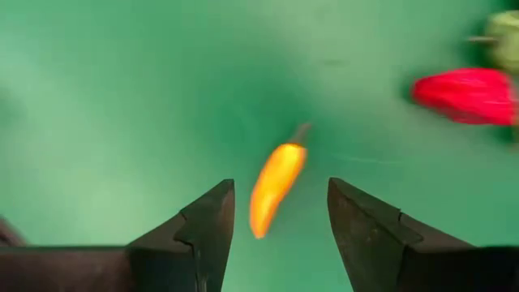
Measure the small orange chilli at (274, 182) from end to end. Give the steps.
True size ≈ 6.4 cm
Edge pixels: (250, 226), (307, 123)
Size in pixels = √((307 - 250)² + (226 - 123)²) = 118 px
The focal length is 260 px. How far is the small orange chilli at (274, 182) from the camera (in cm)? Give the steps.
Depth = focal length · true size / size in pixels = 260 · 6.4 / 118 = 14.1 cm
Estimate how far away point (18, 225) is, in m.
0.177
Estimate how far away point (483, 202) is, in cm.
13.6
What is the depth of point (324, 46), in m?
0.126
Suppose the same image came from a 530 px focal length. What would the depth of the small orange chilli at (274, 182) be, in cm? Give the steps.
Depth = focal length · true size / size in pixels = 530 · 6.4 / 118 = 28.7 cm
